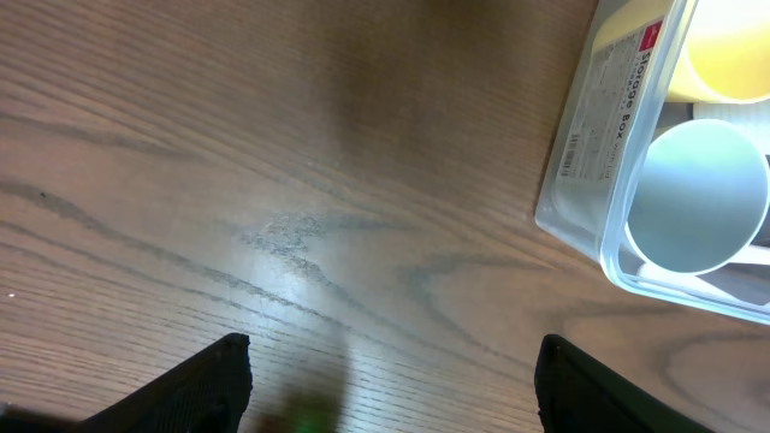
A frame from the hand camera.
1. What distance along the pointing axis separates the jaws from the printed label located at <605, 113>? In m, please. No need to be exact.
0.13 meters
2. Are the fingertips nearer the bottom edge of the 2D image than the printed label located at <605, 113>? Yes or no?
yes
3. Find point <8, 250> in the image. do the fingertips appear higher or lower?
lower
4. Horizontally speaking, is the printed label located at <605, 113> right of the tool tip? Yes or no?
yes
